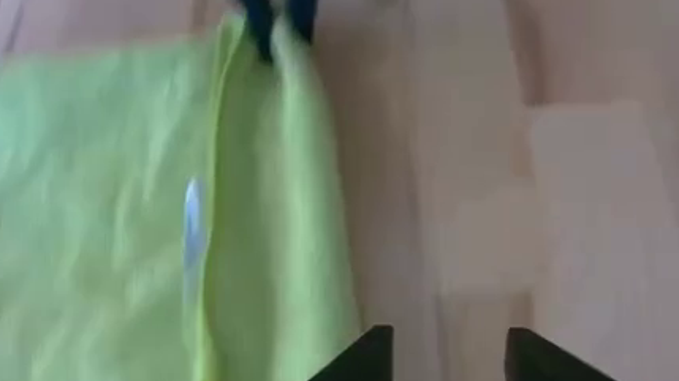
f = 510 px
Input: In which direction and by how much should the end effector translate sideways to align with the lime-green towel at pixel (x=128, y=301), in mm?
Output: 103 mm to the left
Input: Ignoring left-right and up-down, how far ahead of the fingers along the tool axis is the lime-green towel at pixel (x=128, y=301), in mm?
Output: 56 mm
